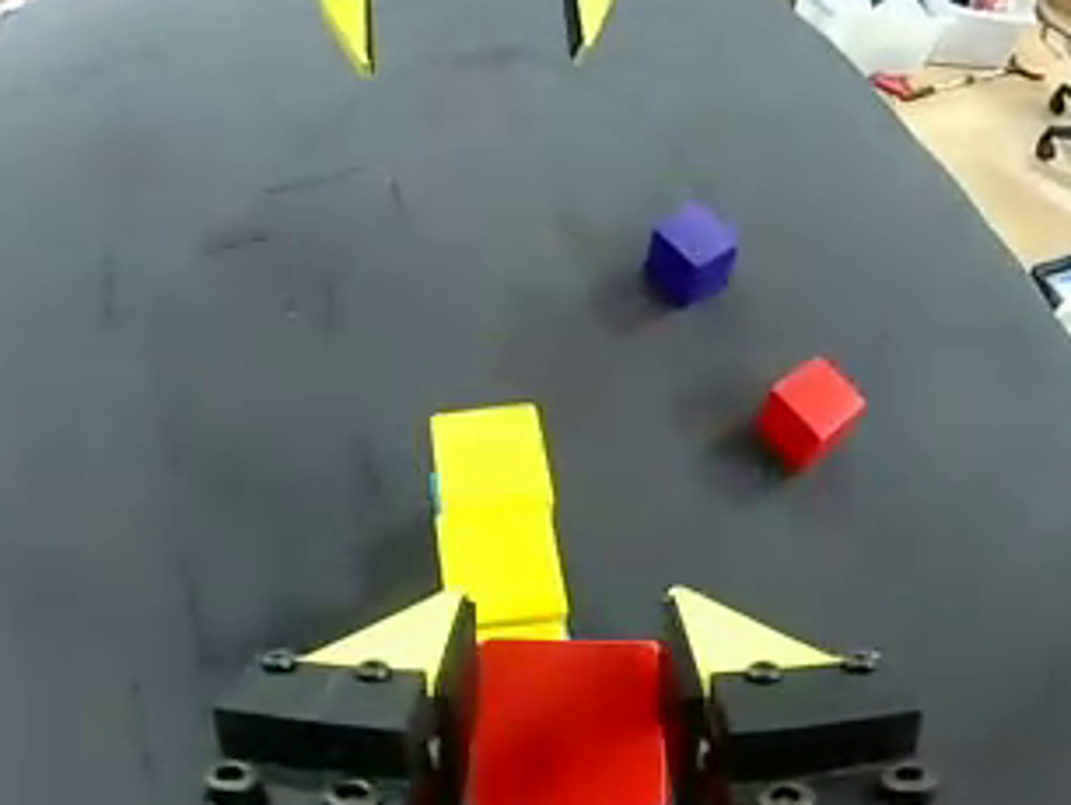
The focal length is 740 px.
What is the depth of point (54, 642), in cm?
22.5
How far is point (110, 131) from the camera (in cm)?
40.5
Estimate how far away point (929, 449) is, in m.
0.31
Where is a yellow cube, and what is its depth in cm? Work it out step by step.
Pixel: (488, 453)
Endpoints: (437, 462), (545, 454)
Size in pixels = √((545 − 437)² + (462 − 454)²) = 108 px
Physical size ≈ 3.0 cm
Depth = focal length × physical size / size in pixels = 740 × 3.0 / 108 = 20.6 cm
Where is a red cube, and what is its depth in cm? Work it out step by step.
Pixel: (806, 411)
Endpoints: (773, 446), (842, 377)
Size in pixels = √((842 − 773)² + (446 − 377)²) = 98 px
Physical size ≈ 4.1 cm
Depth = focal length × physical size / size in pixels = 740 × 4.1 / 98 = 31.0 cm
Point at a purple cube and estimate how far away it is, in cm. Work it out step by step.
Pixel: (691, 250)
Endpoints: (658, 294), (718, 222)
Size in pixels = √((718 − 658)² + (294 − 222)²) = 94 px
Physical size ≈ 4.5 cm
Depth = focal length × physical size / size in pixels = 740 × 4.5 / 94 = 35.4 cm
